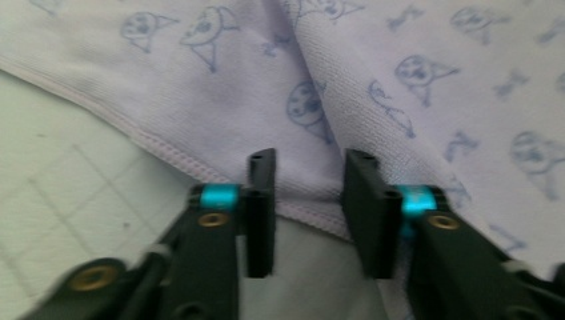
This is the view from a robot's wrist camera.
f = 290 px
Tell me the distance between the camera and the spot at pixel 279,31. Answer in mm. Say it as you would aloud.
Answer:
one hundred forty-four millimetres
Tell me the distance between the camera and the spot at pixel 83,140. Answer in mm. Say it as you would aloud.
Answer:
one hundred twenty-two millimetres
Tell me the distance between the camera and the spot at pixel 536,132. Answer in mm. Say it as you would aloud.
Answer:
one hundred seventeen millimetres
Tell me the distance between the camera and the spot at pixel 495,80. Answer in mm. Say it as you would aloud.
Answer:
one hundred thirty-six millimetres
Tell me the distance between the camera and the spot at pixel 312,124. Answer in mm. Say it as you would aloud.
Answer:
one hundred fourteen millimetres
